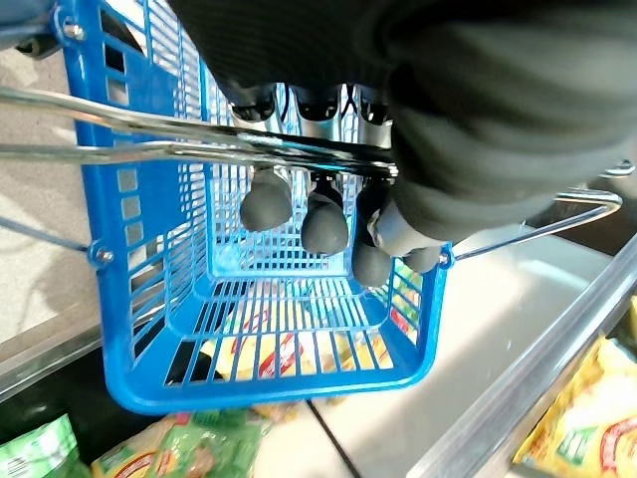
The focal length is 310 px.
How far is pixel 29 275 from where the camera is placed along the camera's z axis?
1.690 ft

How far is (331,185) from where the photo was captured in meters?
0.133

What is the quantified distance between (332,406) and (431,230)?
649 mm

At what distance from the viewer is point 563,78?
43mm

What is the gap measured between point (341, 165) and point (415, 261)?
1.82 inches

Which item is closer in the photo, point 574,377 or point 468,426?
point 468,426

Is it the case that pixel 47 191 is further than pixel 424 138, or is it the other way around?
pixel 47 191

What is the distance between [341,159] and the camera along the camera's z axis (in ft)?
0.367

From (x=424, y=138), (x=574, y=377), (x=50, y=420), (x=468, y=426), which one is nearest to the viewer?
(x=424, y=138)

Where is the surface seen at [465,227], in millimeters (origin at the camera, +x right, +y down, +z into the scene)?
(34, -7, 76)

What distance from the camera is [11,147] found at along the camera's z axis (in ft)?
0.319

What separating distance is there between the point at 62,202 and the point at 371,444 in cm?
68.8

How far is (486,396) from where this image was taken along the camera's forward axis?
320 mm

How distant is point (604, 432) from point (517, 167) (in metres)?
0.503

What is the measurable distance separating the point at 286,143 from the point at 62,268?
63.0cm

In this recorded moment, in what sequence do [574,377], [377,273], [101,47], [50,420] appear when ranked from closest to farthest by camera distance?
1. [377,273]
2. [101,47]
3. [574,377]
4. [50,420]

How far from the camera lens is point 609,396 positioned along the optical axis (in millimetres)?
375

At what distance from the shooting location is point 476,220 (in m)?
0.073

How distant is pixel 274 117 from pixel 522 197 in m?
0.082

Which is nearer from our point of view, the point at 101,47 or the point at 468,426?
the point at 101,47

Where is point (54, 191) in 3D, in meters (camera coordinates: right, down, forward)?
(-0.440, -0.106, 0.501)

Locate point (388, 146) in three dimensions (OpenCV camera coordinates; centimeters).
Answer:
(2.5, -4.3, 12.2)

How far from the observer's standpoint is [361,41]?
6.1cm
